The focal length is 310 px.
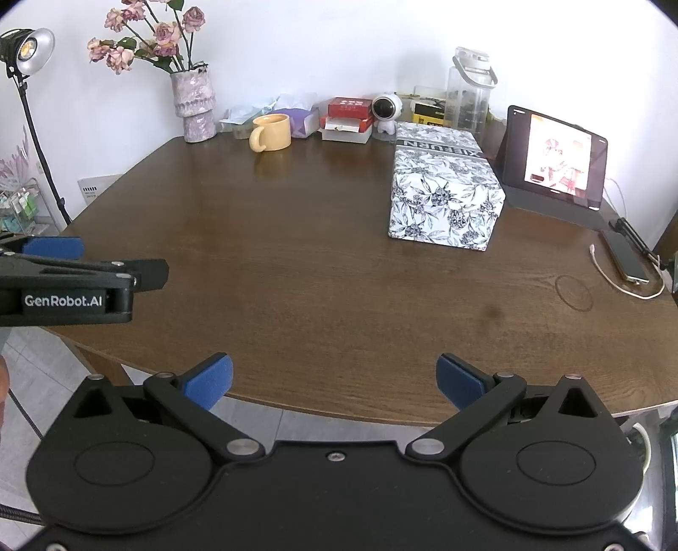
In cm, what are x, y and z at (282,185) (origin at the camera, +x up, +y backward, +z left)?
(18.4, -60.1, 10.0)

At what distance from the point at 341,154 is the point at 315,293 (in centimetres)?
43.7

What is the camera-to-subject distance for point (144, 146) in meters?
0.97

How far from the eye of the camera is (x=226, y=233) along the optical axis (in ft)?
1.61

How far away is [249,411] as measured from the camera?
90.3cm

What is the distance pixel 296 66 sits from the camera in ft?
2.45

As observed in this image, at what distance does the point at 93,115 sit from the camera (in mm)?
899

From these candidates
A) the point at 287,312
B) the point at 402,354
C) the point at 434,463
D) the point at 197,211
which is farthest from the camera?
the point at 197,211

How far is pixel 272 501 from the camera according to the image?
41 mm

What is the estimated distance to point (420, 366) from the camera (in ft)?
1.05

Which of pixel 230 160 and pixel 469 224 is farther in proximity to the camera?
pixel 230 160

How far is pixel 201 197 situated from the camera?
0.59 meters

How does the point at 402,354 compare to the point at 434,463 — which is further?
the point at 402,354

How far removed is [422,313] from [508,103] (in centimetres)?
73.0

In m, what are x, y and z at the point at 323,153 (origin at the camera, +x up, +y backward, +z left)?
(0.299, -0.717, 0.022)

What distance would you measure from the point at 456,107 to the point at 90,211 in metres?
0.92

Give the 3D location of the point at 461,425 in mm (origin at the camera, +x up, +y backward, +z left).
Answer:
(-33, -61, -29)

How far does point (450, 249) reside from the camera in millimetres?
454

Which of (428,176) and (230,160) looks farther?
(230,160)

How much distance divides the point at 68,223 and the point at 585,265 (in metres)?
1.73

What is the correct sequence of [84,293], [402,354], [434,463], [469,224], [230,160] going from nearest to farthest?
1. [434,463]
2. [84,293]
3. [402,354]
4. [469,224]
5. [230,160]

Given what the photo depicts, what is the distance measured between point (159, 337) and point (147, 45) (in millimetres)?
817

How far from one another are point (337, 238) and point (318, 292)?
11.2cm
